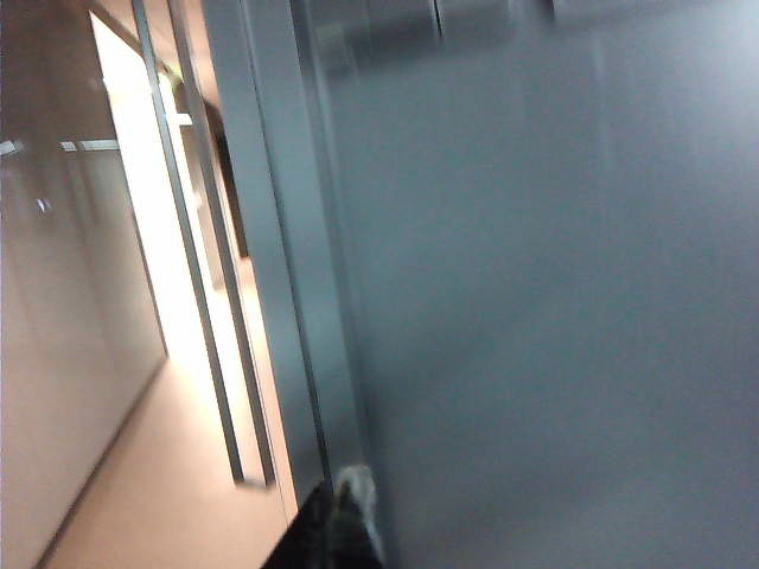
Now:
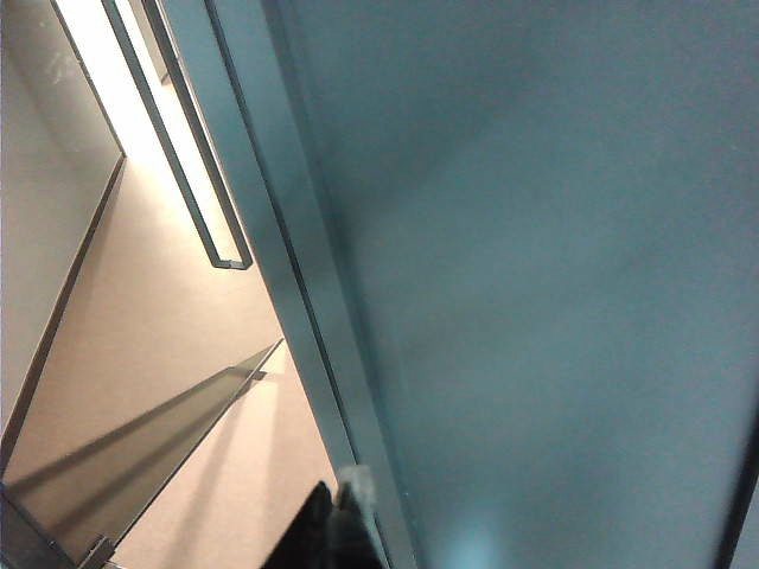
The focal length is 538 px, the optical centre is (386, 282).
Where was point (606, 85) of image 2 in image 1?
[630, 473]
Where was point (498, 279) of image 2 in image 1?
out of view
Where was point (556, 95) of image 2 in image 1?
[588, 474]
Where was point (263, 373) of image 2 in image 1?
out of view
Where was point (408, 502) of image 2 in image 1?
out of view
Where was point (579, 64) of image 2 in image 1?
[605, 454]
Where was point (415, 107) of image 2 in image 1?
[468, 465]
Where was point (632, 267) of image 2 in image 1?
out of view
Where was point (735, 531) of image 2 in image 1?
out of view
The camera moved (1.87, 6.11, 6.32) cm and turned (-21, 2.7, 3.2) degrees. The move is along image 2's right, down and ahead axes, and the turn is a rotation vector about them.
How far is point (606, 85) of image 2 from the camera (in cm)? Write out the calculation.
In image 1: (630, 473)
Lens distortion: small
With the camera's turn undone = (630, 473) rotated by (21, -2.7, -3.2) degrees = (592, 255)
Shift in y = 255 - 85 = 170 px
Pixels from centre = 255 - 282 = -27 px
Depth = (focal length · move down - pixels from centre · move ahead) / shift = (538 · 6.11 - (-27) · 6.32) / 170 = (3287.18 - (-170.64)) / 170 = 3457.82 / 170 = 20.3 cm
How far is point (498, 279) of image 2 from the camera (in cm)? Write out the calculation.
In image 1: out of view, so can't triangulate
Estimated depth ≈ 26.8 cm
